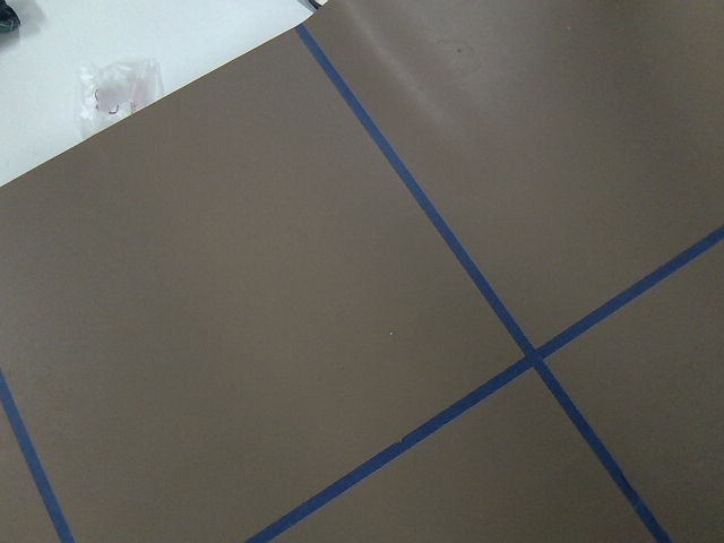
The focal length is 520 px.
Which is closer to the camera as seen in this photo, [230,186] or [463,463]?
[463,463]

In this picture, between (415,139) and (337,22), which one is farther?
(337,22)

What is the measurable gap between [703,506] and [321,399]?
31.8 cm

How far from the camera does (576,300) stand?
18.16 inches

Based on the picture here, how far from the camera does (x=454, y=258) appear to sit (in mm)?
474

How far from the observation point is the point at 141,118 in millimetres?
519

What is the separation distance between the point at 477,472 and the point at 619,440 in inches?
4.71

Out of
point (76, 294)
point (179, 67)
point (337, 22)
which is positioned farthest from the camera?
point (179, 67)

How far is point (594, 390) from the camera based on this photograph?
1.450 feet

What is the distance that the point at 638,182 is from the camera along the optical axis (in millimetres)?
487

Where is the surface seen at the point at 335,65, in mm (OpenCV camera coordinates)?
(-27, -209, 527)

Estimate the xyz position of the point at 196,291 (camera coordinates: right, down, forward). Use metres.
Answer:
(-0.150, 0.016, 0.474)

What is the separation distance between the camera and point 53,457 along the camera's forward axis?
44.2cm

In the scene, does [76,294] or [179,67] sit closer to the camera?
[76,294]

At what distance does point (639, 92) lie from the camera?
20.05 inches

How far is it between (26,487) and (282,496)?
0.708 feet

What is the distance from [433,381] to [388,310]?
0.238ft

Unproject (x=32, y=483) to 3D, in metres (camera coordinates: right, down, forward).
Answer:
(-0.276, 0.176, 0.437)

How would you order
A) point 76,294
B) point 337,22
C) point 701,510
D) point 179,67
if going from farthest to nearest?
point 179,67
point 337,22
point 76,294
point 701,510

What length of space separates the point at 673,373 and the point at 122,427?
0.470m

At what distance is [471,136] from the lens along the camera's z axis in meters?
0.503

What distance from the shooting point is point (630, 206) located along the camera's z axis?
0.481 meters

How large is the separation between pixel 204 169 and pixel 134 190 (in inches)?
2.73
